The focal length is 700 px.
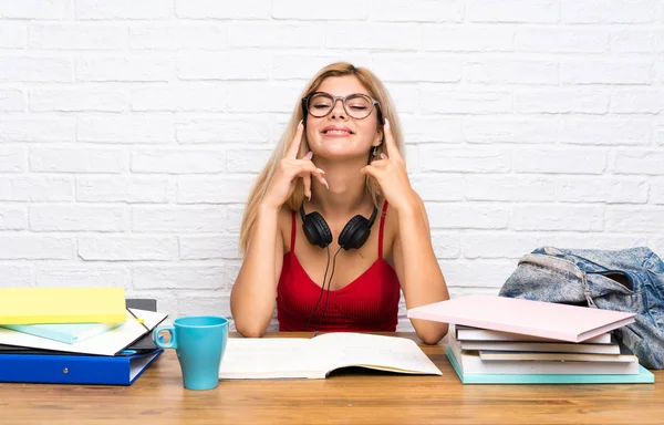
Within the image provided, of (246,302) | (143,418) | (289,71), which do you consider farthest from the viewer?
(289,71)

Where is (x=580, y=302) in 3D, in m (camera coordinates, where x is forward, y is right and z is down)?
(1.26, 0.45, 0.16)

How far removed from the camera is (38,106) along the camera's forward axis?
2.15 metres

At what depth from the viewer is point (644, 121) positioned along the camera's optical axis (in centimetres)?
219

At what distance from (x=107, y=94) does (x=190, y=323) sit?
4.20 ft

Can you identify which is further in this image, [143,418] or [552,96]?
[552,96]

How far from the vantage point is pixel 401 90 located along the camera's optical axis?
7.04 feet

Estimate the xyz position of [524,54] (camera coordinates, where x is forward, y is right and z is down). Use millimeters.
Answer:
(2166, 595, -488)

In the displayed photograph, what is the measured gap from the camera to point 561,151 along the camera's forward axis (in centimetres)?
219

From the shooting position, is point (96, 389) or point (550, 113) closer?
point (96, 389)

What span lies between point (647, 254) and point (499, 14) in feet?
3.58

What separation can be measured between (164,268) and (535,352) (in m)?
1.37

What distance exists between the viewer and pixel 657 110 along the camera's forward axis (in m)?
2.19

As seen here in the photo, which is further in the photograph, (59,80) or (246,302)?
(59,80)

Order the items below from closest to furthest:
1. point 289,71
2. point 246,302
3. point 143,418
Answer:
1. point 143,418
2. point 246,302
3. point 289,71

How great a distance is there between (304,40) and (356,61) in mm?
171

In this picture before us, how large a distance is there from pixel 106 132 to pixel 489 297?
135 cm

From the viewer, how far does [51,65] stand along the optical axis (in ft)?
7.02

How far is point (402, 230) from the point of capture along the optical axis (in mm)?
1729

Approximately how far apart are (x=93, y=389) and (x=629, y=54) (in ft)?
6.10

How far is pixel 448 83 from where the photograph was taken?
7.08ft

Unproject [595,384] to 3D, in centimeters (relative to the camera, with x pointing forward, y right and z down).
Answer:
(111, 42, 27)

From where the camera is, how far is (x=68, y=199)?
218cm
